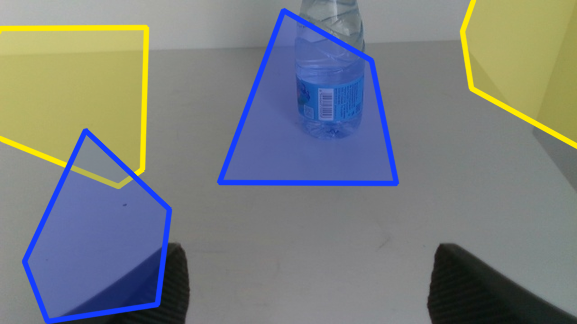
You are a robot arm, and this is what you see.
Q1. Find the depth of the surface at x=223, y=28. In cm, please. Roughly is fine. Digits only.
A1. 61

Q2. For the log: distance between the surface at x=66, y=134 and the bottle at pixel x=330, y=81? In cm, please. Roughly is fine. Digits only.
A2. 29

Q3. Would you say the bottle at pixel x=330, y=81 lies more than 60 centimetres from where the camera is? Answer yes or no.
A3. no

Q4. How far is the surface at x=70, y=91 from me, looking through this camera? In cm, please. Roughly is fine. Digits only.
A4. 54

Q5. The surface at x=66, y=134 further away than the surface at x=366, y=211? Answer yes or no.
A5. yes

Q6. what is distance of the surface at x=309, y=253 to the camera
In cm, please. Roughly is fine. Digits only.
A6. 29

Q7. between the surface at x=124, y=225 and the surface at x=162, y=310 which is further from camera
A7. surface at x=124, y=225

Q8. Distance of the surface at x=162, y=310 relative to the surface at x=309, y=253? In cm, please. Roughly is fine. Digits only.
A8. 20

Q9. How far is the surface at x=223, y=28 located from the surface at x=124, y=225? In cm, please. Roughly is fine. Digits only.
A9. 38

